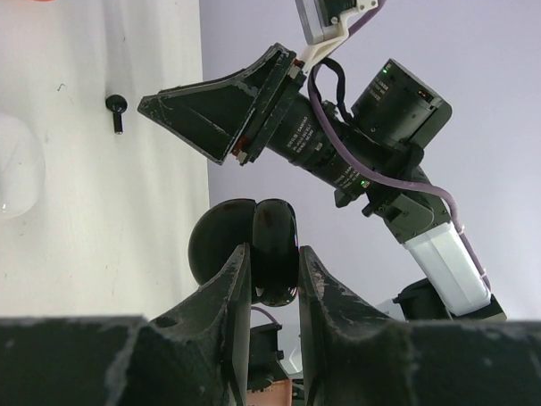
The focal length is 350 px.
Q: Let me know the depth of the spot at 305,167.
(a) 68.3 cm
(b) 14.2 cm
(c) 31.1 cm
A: c
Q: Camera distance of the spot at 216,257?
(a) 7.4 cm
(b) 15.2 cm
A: b
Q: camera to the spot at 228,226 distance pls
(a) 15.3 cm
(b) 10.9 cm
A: a
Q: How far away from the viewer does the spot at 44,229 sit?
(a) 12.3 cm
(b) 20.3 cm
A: b
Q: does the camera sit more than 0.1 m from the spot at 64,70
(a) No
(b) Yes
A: b
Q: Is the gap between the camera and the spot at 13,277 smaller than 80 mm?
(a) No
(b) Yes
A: a
